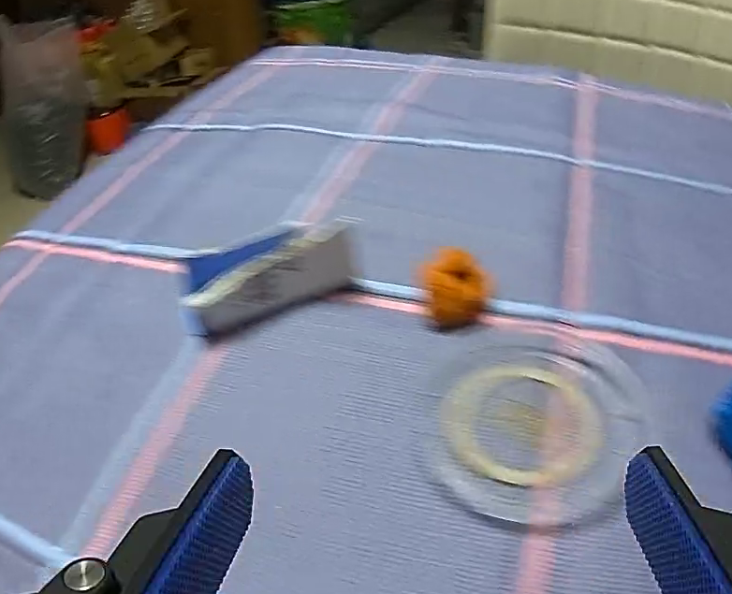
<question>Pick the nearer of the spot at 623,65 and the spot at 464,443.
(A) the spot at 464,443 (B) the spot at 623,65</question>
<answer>(A)</answer>
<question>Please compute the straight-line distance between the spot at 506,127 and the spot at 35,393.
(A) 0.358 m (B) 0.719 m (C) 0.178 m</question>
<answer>(A)</answer>
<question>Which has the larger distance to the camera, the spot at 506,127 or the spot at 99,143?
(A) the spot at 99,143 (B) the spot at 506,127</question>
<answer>(A)</answer>
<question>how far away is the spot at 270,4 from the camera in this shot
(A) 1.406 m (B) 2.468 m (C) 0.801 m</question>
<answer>(B)</answer>
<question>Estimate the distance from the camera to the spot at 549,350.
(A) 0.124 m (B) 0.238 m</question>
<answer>(B)</answer>
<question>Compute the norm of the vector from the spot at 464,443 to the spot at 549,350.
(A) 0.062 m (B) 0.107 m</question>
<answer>(A)</answer>
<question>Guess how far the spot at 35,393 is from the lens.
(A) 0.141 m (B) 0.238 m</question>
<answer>(B)</answer>
